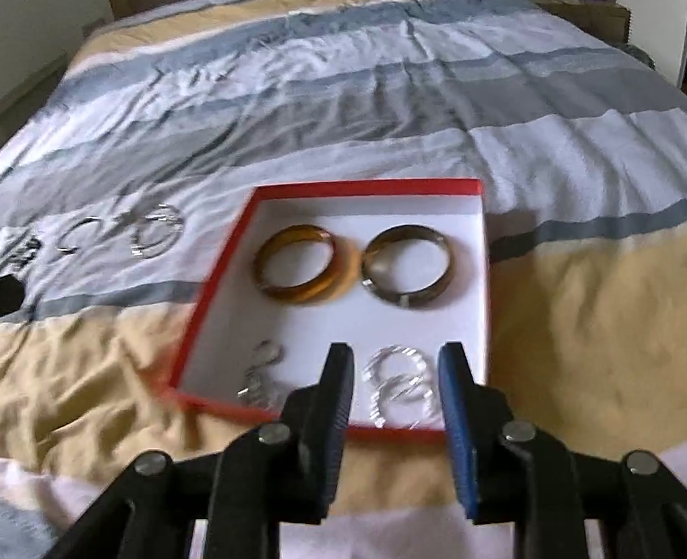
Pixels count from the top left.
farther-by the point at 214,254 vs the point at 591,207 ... 7.4 cm
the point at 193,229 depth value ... 41.5 cm
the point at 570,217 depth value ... 30.6 cm
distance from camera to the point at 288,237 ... 36.4 cm
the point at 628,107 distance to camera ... 40.3 cm
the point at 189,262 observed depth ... 38.1 cm
